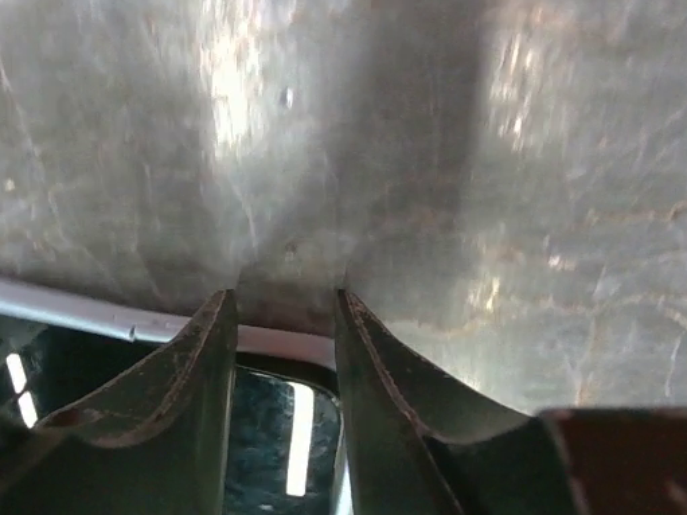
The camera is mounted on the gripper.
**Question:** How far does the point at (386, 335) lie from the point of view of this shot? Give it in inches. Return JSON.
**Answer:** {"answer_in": 4.5}

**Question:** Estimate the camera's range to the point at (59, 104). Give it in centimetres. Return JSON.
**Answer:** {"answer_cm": 13.6}

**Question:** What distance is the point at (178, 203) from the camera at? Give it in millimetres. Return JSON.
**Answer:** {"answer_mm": 146}

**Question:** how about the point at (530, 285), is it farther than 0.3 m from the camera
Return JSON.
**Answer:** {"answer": false}

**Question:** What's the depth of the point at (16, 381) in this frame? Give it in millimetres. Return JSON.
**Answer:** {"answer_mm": 174}

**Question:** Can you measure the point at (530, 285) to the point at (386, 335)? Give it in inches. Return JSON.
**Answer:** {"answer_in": 1.9}

